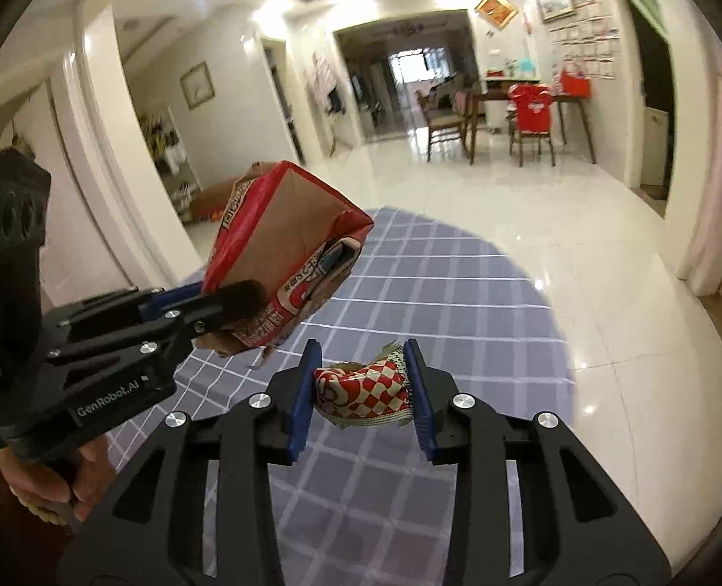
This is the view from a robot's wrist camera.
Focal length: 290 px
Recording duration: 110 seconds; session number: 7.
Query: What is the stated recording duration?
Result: 110 seconds.
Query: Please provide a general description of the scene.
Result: The photo shows the interior of a home with a glossy, light-coloured tiled floor and a table and chairs in the background. In the foreground, black gripper jaws with blue tips hold a small packet above a surface with a blue-grey and white grid pattern. A second gripper on the left holds a larger red and brown package.
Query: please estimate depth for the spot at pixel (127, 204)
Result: 126 centimetres.
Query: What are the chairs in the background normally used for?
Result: They are normally used for sitting on.
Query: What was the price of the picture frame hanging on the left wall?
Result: The photo cannot show its price.
